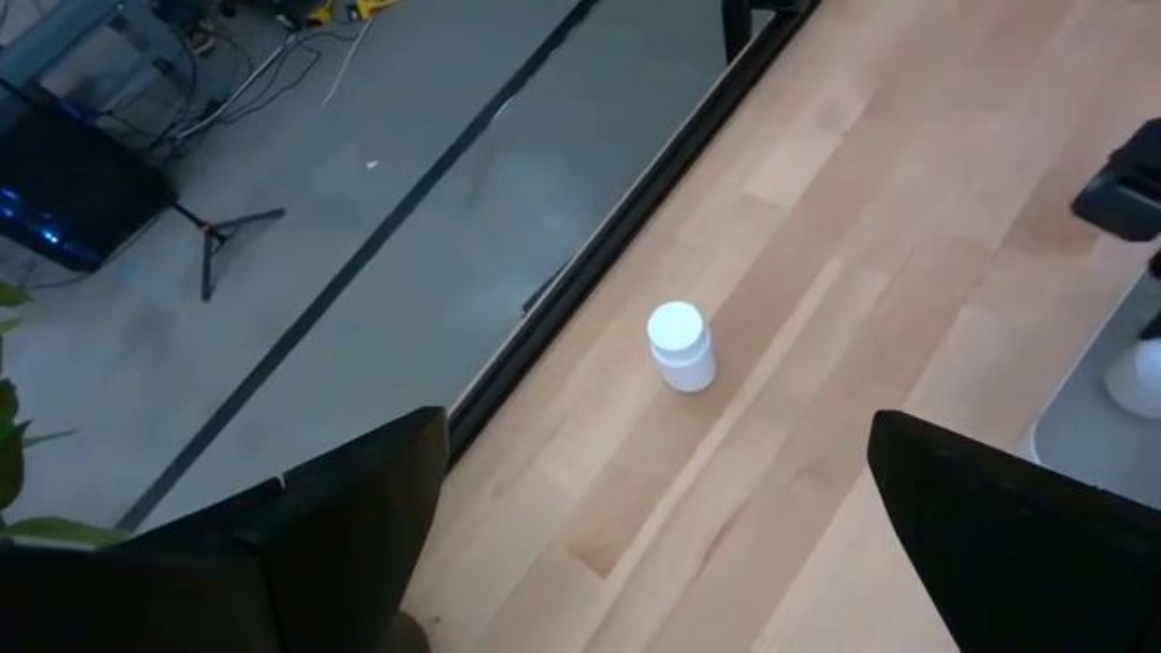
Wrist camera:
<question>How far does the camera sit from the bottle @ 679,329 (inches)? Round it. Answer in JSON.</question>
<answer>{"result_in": 15}</answer>
